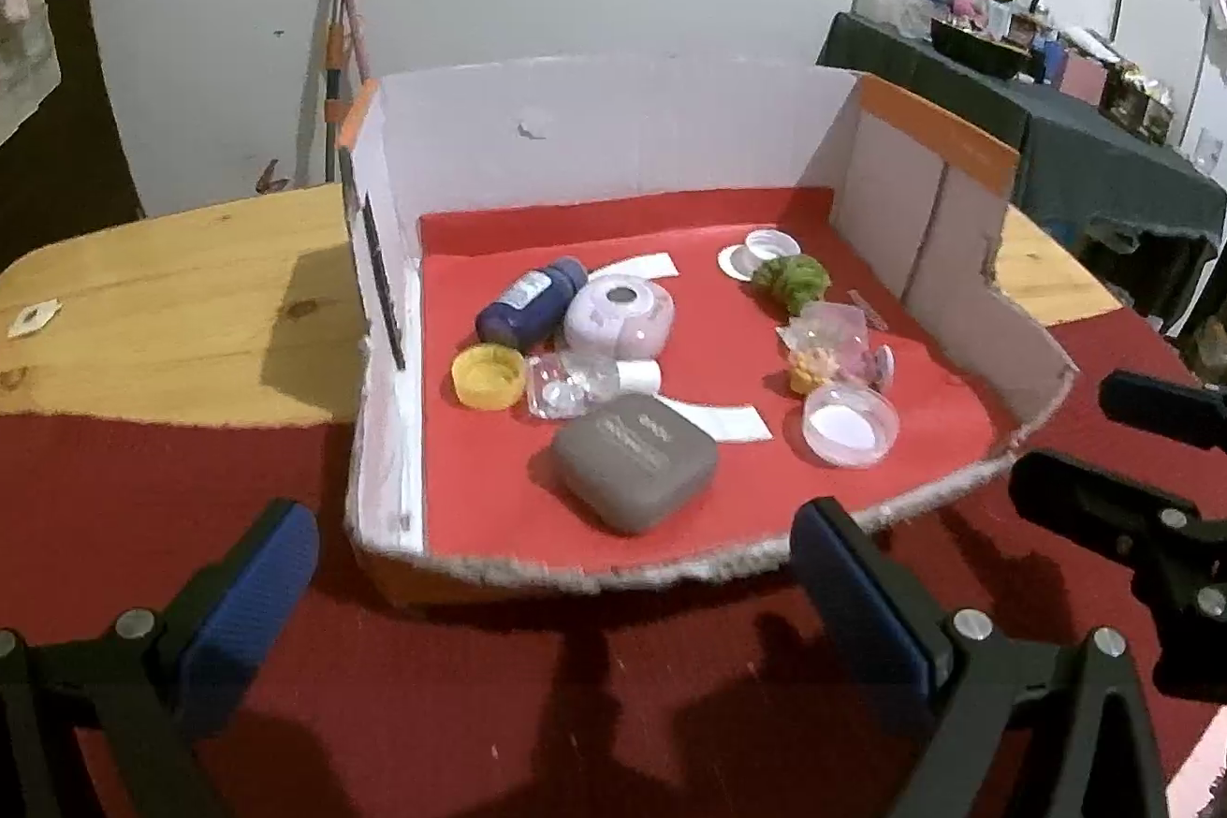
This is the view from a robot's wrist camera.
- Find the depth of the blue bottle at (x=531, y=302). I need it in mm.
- 245 mm.
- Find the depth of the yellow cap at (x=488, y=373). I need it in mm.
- 237 mm.
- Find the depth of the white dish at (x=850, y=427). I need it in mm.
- 206 mm.
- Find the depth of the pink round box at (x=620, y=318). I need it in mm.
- 237 mm.
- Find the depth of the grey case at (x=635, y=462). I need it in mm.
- 183 mm.
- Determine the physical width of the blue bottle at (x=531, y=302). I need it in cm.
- 2.9 cm.
